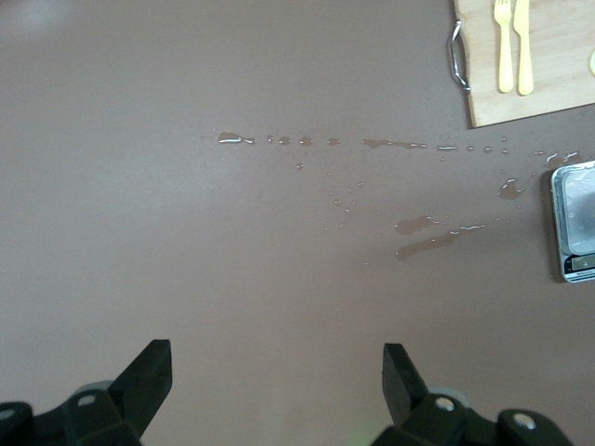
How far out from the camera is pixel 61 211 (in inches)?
25.25

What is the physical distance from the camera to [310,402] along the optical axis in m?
0.683

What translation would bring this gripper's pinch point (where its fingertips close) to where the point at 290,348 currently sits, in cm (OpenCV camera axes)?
(-0.8, 16.5, 50.6)

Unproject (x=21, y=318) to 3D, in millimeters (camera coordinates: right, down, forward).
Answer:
(-521, 171, 668)

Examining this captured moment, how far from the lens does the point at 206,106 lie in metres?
0.615

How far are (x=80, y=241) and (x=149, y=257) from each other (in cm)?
12.8

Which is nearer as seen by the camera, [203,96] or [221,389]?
[203,96]

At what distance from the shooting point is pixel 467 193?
2.063 ft

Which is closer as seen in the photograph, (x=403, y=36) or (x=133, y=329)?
(x=403, y=36)

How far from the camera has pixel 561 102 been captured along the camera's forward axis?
59.3 centimetres

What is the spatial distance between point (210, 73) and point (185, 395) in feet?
1.938

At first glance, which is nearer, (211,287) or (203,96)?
(203,96)

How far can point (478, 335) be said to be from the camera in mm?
662

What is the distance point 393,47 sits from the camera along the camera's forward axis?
598 millimetres

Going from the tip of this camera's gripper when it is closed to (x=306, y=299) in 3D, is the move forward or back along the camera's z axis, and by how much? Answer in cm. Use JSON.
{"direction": "forward", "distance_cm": 49.4}

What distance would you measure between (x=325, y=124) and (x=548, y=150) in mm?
388

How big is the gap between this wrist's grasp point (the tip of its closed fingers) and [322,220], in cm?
48.2

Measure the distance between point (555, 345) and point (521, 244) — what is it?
0.204 metres

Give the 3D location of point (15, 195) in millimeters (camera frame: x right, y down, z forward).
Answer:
(-509, -56, 638)

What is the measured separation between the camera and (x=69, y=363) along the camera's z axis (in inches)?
26.71

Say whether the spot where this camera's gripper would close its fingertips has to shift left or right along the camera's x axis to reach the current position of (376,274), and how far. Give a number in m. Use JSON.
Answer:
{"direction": "right", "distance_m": 0.147}

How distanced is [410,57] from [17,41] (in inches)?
26.10

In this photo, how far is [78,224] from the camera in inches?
25.36

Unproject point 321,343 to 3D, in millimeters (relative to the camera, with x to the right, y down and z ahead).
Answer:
(39, 216, 668)

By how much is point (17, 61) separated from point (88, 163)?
0.203m
